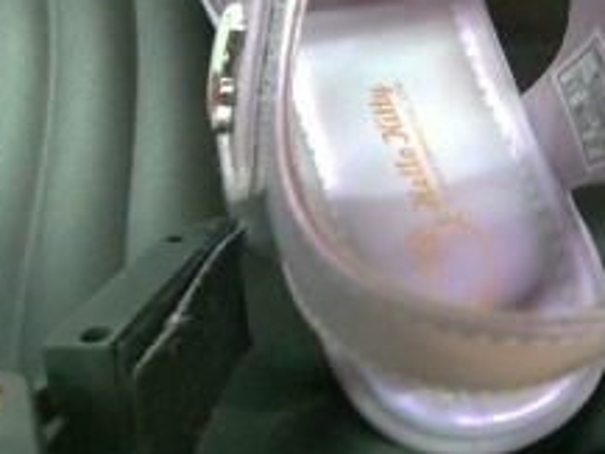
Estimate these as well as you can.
Q1. Where in the image do you see a shiny lilac strapped sandal, and how far from the camera (in meters)?
A1. 439,157, 0.111 metres

